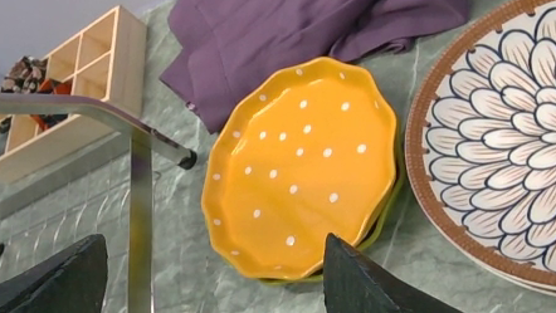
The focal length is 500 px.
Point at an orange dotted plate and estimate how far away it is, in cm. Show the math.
Location: (302, 167)
Edge pixels: (244, 274), (357, 67)
Size in the image = sqrt((357 - 244)^2 + (274 - 67)^2) = 236 px
True size: about 19.2 cm
Distance from the camera = focal length * true size / size in the image = 500 * 19.2 / 236 = 40.7 cm
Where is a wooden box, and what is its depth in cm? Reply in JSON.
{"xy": [101, 58], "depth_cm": 65.2}
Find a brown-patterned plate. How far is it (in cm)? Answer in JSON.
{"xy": [515, 136], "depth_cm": 33.2}
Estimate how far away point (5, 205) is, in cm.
63.2
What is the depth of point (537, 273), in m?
0.277
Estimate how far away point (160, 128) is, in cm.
60.8
